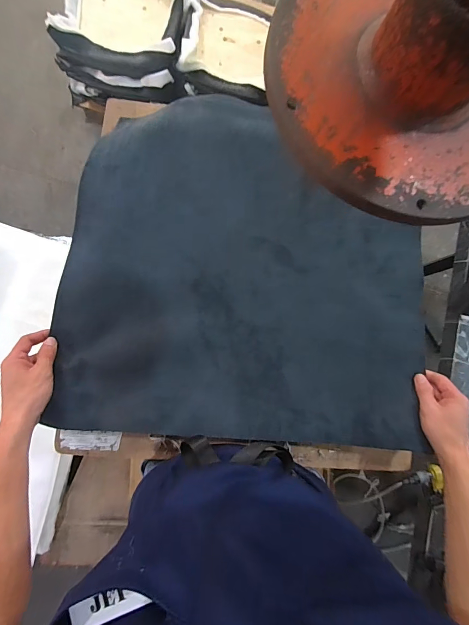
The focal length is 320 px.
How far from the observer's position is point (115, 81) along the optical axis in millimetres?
1348

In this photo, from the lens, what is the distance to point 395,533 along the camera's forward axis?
168.4 cm

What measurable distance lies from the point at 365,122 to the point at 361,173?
25 millimetres

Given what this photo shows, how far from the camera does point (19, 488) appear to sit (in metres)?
0.392

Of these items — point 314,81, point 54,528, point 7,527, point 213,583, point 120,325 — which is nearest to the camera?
point 314,81

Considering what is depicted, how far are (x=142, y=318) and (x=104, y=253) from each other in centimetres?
12.4

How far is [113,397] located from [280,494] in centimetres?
26.8

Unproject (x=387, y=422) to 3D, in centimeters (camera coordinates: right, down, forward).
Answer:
(24.3, 17.4, 51.9)

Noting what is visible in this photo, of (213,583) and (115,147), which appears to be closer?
(213,583)

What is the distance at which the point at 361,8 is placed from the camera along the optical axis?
0.149 meters

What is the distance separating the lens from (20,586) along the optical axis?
1.138 feet

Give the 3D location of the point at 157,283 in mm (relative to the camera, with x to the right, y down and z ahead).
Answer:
(-128, -49, 529)

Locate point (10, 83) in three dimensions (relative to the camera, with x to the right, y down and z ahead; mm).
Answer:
(-1106, -1132, 1526)

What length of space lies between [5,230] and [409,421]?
1.475 m

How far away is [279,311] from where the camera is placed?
55.5 cm

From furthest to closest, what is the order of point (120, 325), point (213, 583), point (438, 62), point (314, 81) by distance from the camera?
1. point (120, 325)
2. point (213, 583)
3. point (314, 81)
4. point (438, 62)

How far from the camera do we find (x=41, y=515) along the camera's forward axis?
43.40 inches

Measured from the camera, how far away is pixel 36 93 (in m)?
1.535

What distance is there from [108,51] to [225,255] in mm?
1306

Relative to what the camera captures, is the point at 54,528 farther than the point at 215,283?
Yes

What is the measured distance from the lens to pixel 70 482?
49.59 inches

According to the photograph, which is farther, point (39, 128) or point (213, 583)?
point (39, 128)

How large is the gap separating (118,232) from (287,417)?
0.405 m
